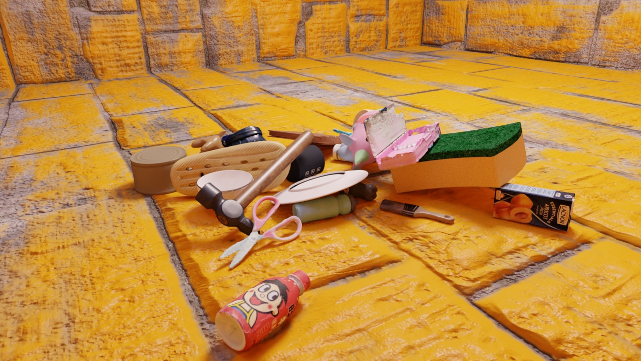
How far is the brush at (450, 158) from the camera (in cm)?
97.1
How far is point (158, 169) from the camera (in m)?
1.02
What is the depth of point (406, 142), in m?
0.90
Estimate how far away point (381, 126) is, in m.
1.04
